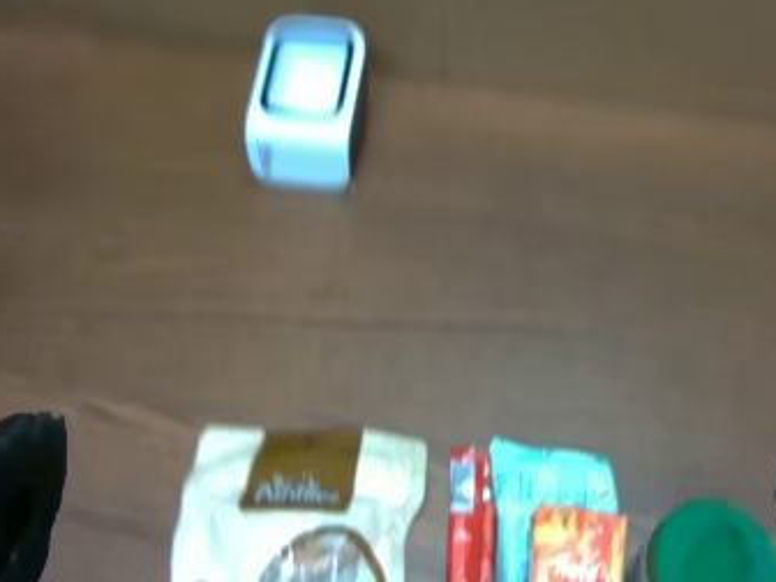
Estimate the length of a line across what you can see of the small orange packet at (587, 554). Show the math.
Physical size ≈ 5.1 cm
Endpoints: (531, 552), (623, 556)
Size in the image = √((623 − 531)² + (556 − 552)²) = 92 px
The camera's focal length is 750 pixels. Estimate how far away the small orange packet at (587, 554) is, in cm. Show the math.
Depth = focal length × physical size ÷ size in the image = 750 × 5.1 ÷ 92 = 41.6 cm
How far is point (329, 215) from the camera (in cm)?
63.3
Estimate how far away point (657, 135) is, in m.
0.676
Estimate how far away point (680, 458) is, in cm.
49.1
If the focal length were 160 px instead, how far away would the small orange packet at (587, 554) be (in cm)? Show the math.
Depth = focal length × physical size ÷ size in the image = 160 × 5.1 ÷ 92 = 8.9 cm
